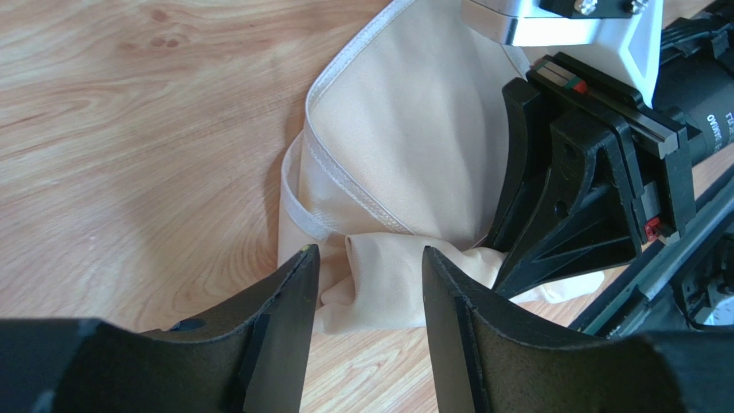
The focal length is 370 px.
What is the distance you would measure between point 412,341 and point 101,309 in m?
0.16

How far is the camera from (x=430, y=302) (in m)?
0.13

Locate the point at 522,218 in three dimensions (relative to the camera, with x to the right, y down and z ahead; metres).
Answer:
(0.085, 0.005, 0.211)

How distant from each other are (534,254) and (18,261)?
0.22 metres

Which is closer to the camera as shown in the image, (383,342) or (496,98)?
(383,342)

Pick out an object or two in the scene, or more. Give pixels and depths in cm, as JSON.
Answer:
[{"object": "napkin", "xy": [387, 279], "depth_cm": 17.8}]

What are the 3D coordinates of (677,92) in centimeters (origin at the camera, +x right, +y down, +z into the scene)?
(12.6, -4.9, 15.2)

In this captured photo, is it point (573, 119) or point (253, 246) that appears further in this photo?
point (253, 246)

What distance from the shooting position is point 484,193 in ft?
0.80

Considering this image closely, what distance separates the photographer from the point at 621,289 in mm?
341

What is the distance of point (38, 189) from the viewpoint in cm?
13.6

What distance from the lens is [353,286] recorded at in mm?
177

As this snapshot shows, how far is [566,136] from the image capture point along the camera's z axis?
0.14 metres

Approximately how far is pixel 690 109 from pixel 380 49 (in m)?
0.14

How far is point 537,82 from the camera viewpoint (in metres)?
0.17

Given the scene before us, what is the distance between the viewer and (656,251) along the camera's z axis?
14.58 inches

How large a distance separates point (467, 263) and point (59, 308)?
0.18 meters
